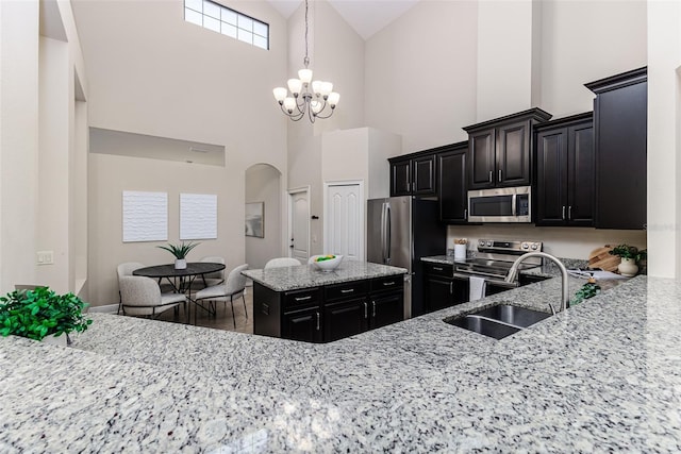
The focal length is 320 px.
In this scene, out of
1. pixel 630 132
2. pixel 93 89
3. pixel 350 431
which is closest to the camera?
pixel 350 431

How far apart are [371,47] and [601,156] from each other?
4.97m

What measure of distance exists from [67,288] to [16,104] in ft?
6.24

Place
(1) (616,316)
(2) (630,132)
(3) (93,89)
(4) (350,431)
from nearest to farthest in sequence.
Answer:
(4) (350,431)
(1) (616,316)
(2) (630,132)
(3) (93,89)

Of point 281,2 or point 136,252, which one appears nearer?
point 136,252

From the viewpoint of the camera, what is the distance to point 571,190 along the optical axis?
328 centimetres

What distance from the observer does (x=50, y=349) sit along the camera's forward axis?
2.59 feet

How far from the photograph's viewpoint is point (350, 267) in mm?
3270

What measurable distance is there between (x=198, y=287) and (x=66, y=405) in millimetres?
5016

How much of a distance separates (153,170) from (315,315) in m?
4.18

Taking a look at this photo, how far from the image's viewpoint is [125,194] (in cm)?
491

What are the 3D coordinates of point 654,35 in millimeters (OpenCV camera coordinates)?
(2033, -1238, 2037)

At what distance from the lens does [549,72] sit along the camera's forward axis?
151 inches

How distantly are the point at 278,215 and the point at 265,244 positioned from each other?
3.04ft

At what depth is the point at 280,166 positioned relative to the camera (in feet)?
21.2

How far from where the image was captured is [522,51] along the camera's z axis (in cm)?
388

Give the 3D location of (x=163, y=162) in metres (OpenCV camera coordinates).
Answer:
(-2.94, -1.08, 5.23)

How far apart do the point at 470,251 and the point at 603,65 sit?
2.57 metres

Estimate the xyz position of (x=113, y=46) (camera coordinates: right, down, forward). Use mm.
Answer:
(-3479, -2770, 4824)

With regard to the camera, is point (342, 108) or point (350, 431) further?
point (342, 108)

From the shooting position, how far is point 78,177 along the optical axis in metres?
4.23

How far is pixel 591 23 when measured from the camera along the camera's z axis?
3.52 meters
